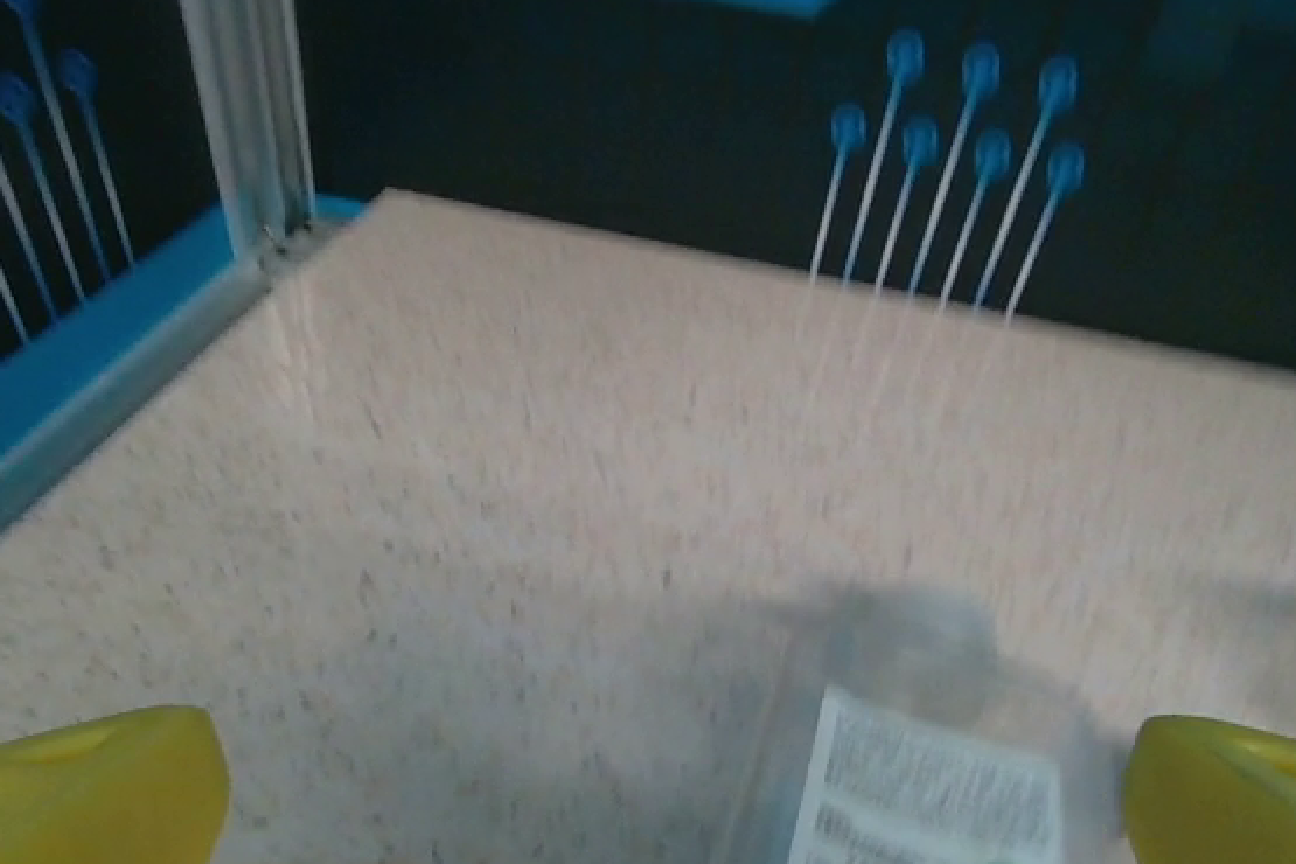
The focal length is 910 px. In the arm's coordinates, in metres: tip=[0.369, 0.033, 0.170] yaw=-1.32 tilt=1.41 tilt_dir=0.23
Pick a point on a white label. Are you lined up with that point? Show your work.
White label: pixel (925, 858)
Spot straight below the gripper: below the picture
Offset right in the picture ≈ 0.071 m
Offset up in the picture ≈ 0.050 m
Picture right, in the arm's axes = (cos(yaw), sin(yaw)) = (cos(-1.32), sin(-1.32)) = (0.248, -0.969)
Picture up, in the arm's axes = (-sin(yaw), cos(yaw)) = (0.969, 0.248)
Move = offset right × picture right + offset up × picture up = 0.071 × (0.248, -0.969) + 0.050 × (0.969, 0.248) = (0.066, -0.056) m
Goal = tip + move = (0.369, 0.033) + (0.066, -0.056) = (0.435, -0.023) m
Length of the move = √(0.066² + (-0.056)²) = 0.087 m
Lined up (within 0.02 m)? 0.087 ≥ 0.02, so no
